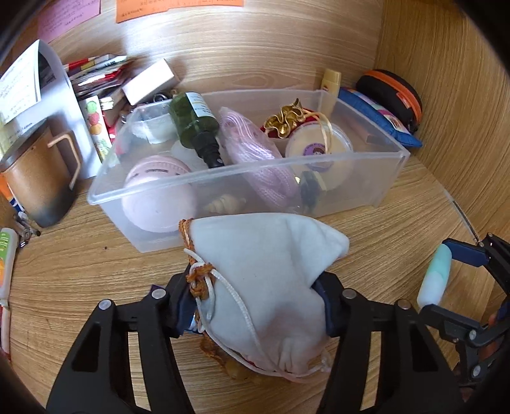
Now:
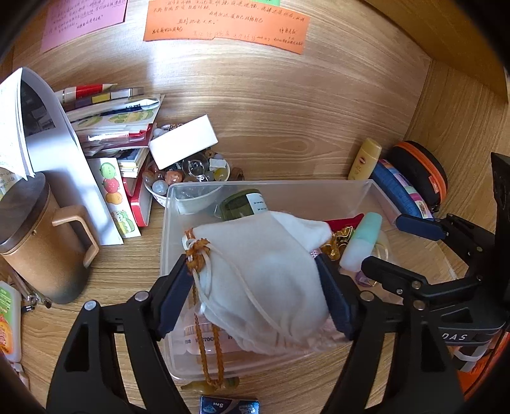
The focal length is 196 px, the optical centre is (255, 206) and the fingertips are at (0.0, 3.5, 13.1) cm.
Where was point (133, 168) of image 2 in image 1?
[109, 101]
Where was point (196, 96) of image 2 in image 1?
[161, 54]
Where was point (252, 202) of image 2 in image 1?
[190, 97]
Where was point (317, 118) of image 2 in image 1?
[270, 55]
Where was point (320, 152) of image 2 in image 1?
[281, 85]
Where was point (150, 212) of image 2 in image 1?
[129, 148]
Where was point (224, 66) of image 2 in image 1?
[179, 27]
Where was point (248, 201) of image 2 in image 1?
[188, 100]
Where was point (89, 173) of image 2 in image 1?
[78, 110]
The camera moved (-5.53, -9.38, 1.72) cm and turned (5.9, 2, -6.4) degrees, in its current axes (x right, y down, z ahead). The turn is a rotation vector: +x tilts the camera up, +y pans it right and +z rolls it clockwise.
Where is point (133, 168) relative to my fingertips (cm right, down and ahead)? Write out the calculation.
Match in image 1: (109, 101)
Lens distortion: too large to triangulate
Depth by eye ≈ 15.4 cm
Right of the camera ≈ -11.2 cm
Down from the camera ≈ -3.5 cm
Offset = (right, down, depth) - fingertips = (-11.2, -3.5, 15.4) - (0.0, 3.5, 13.1) = (-11.2, -7.0, 2.3) cm
Between the fingers? no
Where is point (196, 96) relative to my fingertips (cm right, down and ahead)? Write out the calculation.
Match in image 1: (161, 54)
Lens distortion: too large to triangulate
Depth by eye ≈ 21.8 cm
Right of the camera ≈ -7.6 cm
Down from the camera ≈ -14.2 cm
Offset = (right, down, depth) - fingertips = (-7.6, -14.2, 21.8) - (0.0, 3.5, 13.1) = (-7.6, -17.7, 8.7) cm
Between the fingers? no
